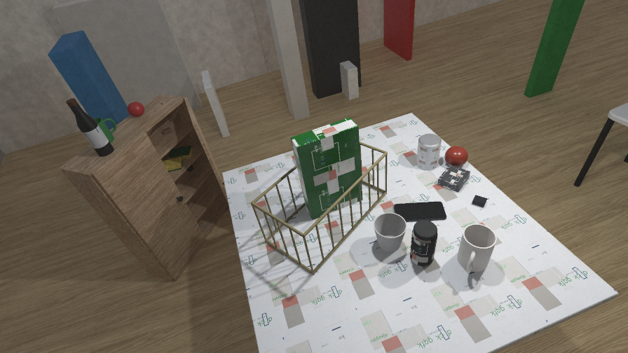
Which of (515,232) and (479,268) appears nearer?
(479,268)

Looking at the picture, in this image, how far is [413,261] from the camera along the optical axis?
922mm

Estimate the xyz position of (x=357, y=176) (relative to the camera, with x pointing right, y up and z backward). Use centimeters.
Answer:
(13.6, -0.1, -104.9)

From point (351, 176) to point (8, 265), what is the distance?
2.194 meters

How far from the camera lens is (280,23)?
2218mm

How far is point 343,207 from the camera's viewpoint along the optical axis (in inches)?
43.74

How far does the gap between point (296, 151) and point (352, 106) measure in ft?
6.336

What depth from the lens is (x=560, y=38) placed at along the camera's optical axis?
223.8 cm

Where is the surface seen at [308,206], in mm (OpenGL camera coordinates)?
(-16, -93, -1055)

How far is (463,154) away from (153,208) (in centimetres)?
130.4

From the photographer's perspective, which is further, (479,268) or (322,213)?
(322,213)

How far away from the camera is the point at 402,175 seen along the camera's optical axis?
46.76 inches

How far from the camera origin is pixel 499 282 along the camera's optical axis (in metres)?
0.855

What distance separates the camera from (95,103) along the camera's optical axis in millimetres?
1823

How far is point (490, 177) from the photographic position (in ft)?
6.466

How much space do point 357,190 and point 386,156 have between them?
14.5 cm

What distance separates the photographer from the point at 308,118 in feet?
8.891

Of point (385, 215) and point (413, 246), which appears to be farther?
point (385, 215)

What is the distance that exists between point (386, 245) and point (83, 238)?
1.966 m

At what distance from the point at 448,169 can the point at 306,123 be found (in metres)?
1.653

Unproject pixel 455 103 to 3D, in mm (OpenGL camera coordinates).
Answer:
(1083, 562, -2587)
